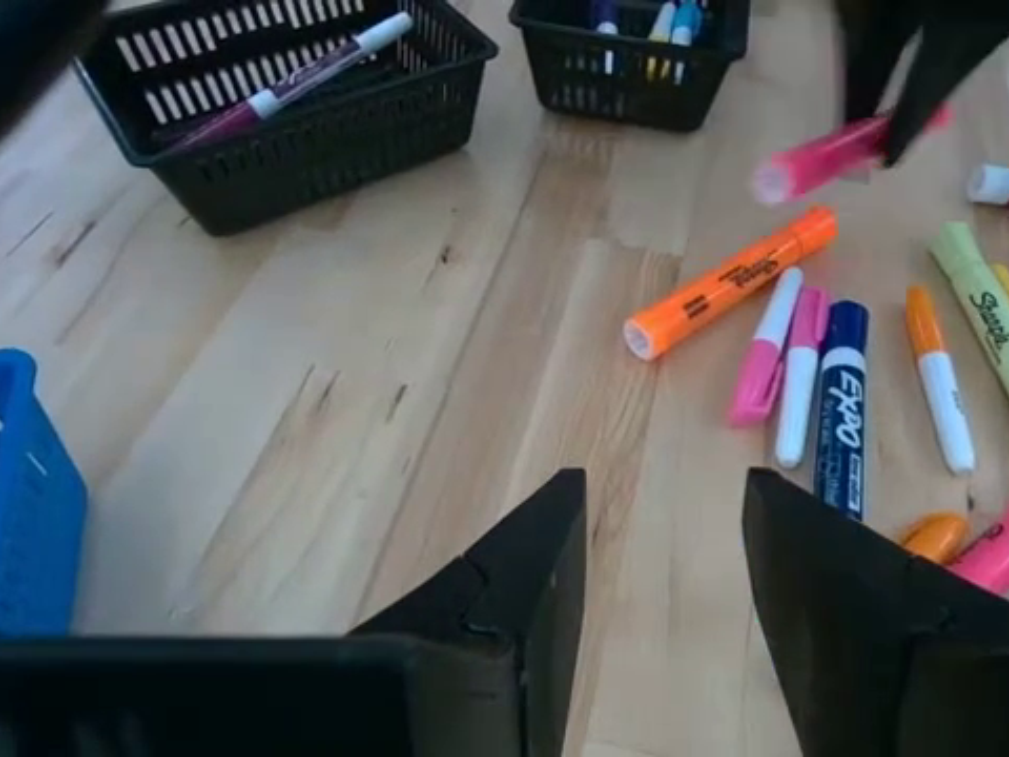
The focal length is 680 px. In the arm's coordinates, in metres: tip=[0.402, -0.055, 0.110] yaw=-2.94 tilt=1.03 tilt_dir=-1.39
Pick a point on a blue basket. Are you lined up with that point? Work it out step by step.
Blue basket: at (3, 469)
Going straight down, the gripper lands at: (628, 699)
Gap right in the picture ≈ -0.162 m
Gap up in the picture ≈ 0.037 m
Picture right, in the arm's axes = (cos(yaw), sin(yaw)) = (cos(-2.94), sin(-2.94)) = (-0.980, -0.200)
Picture up, in the arm's axes = (-sin(yaw), cos(yaw)) = (0.200, -0.980)
Move = gap right × picture right + gap up × picture up = -0.162 × (-0.980, -0.200) + 0.037 × (0.200, -0.980) = (0.166, -0.004) m
New position = tip + move = (0.402, -0.055) + (0.166, -0.004) = (0.568, -0.059) m
Distance to move = √(0.166² + (-0.004)²) = 0.166 m
Lined up (within 0.02 m)? 0.166 ≥ 0.02, so no
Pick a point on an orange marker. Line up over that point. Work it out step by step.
Orange marker: at (694, 305)
Going straight down, the gripper lands at: (628, 699)
Gap right in the picture ≈ 0.028 m
Gap up in the picture ≈ 0.143 m
Picture right, in the arm's axes = (cos(yaw), sin(yaw)) = (cos(-2.94), sin(-2.94)) = (-0.980, -0.200)
Picture up, in the arm's axes = (-sin(yaw), cos(yaw)) = (0.200, -0.980)
Move = gap right × picture right + gap up × picture up = 0.028 × (-0.980, -0.200) + 0.143 × (0.200, -0.980) = (0.001, -0.146) m
New position = tip + move = (0.402, -0.055) + (0.001, -0.146) = (0.403, -0.201) m
Distance to move = √(0.001² + (-0.146)²) = 0.146 m
Already lined up (within 0.02 m)? 0.146 ≥ 0.02, so no
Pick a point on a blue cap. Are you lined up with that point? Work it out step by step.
Blue cap: at (848, 316)
Going straight down, the gripper lands at: (628, 699)
Gap right in the picture ≈ 0.090 m
Gap up in the picture ≈ 0.139 m
Picture right, in the arm's axes = (cos(yaw), sin(yaw)) = (cos(-2.94), sin(-2.94)) = (-0.980, -0.200)
Picture up, in the arm's axes = (-sin(yaw), cos(yaw)) = (0.200, -0.980)
Move = gap right × picture right + gap up × picture up = 0.090 × (-0.980, -0.200) + 0.139 × (0.200, -0.980) = (-0.060, -0.154) m
New position = tip + move = (0.402, -0.055) + (-0.060, -0.154) = (0.342, -0.209) m
Distance to move = √((-0.060)² + (-0.154)²) = 0.165 m
Lined up (within 0.02 m)? 0.165 ≥ 0.02, so no
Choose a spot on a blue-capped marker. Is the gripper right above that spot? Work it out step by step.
Blue-capped marker: at (839, 469)
Going straight down, the gripper lands at: (628, 699)
Gap right in the picture ≈ 0.072 m
Gap up in the picture ≈ 0.070 m
Picture right, in the arm's axes = (cos(yaw), sin(yaw)) = (cos(-2.94), sin(-2.94)) = (-0.980, -0.200)
Picture up, in the arm's axes = (-sin(yaw), cos(yaw)) = (0.200, -0.980)
Move = gap right × picture right + gap up × picture up = 0.072 × (-0.980, -0.200) + 0.070 × (0.200, -0.980) = (-0.057, -0.083) m
New position = tip + move = (0.402, -0.055) + (-0.057, -0.083) = (0.345, -0.138) m
Distance to move = √((-0.057)² + (-0.083)²) = 0.101 m
Lined up (within 0.02 m)? 0.101 ≥ 0.02, so no
